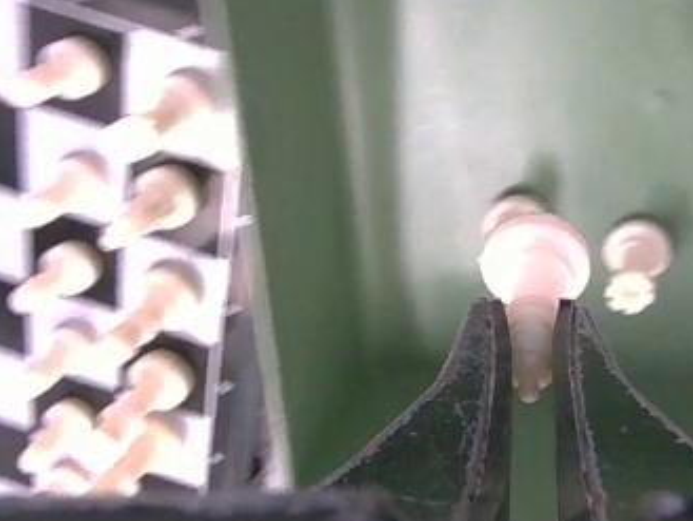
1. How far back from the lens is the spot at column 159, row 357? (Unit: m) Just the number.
0.306
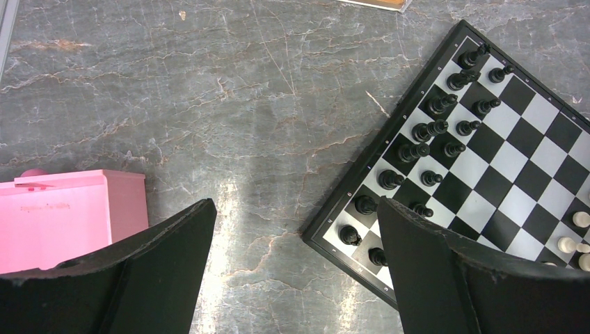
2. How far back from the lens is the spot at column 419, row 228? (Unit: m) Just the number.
0.103
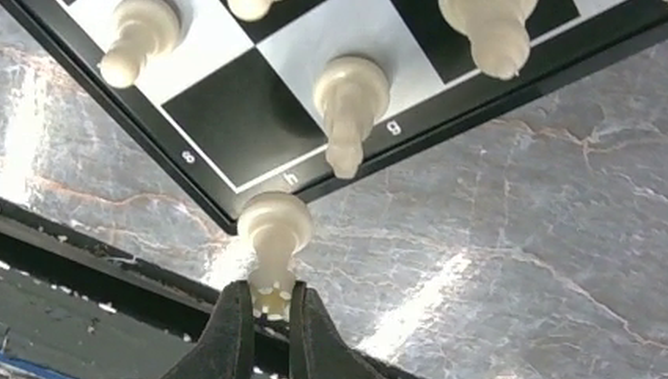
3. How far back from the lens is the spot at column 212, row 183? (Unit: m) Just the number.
0.187
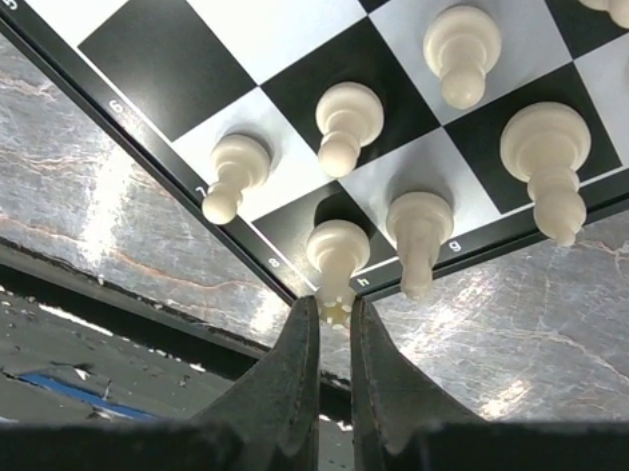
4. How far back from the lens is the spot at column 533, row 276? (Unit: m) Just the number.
0.186
